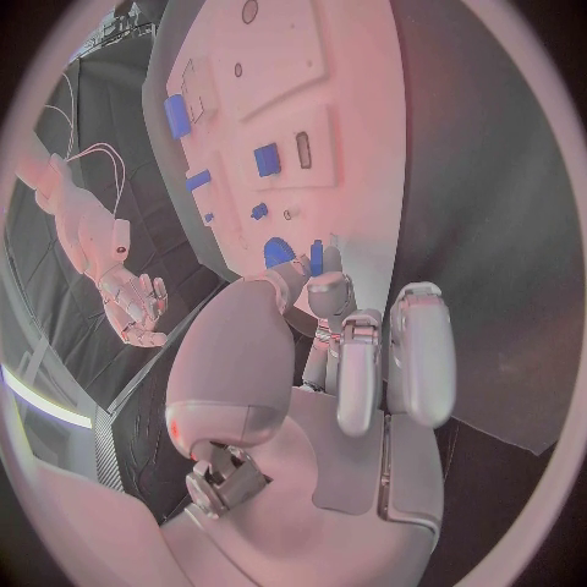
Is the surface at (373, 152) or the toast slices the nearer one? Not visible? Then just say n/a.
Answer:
n/a
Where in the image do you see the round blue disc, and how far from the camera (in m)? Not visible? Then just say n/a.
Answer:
(280, 253), 0.195 meters
